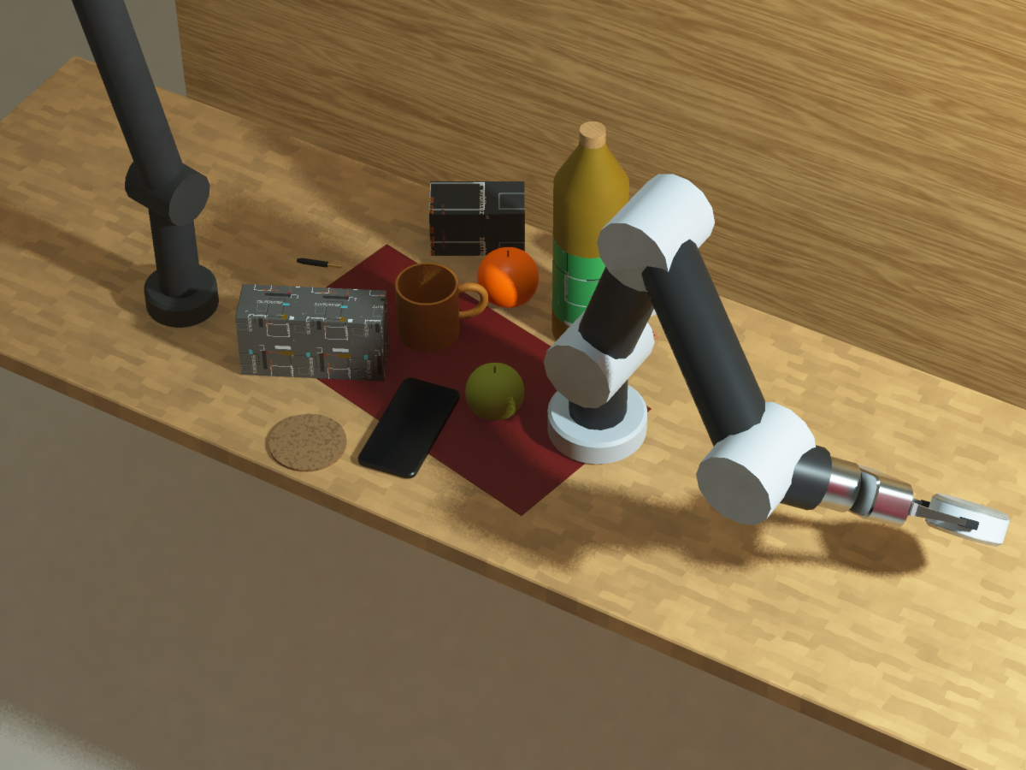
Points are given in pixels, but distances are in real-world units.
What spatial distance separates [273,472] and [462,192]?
1.531 ft

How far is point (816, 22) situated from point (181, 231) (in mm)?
815

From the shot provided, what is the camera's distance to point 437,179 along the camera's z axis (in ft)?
11.807

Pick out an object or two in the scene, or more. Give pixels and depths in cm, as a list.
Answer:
- phone [409, 428]: 291.9 cm
- box [476, 217]: 310.1 cm

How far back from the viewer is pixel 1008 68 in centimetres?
296.0

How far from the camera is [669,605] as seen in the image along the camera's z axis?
2739mm

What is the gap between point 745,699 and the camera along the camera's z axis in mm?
3556

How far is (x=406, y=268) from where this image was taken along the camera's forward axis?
301.3 centimetres

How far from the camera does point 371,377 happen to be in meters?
2.982

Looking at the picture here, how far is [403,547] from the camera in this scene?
376.3cm

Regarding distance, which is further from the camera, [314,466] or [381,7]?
[381,7]

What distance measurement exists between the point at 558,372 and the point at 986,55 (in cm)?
65.0

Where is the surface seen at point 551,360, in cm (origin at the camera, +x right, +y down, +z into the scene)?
(4.3, -2.7, 281.8)

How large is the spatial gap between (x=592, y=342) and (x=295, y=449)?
15.09 inches

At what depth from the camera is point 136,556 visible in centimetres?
375.1

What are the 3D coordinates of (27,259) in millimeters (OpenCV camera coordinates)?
(-610, -158, 3144)

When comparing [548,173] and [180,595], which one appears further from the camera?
[180,595]

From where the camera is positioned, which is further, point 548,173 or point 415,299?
point 548,173
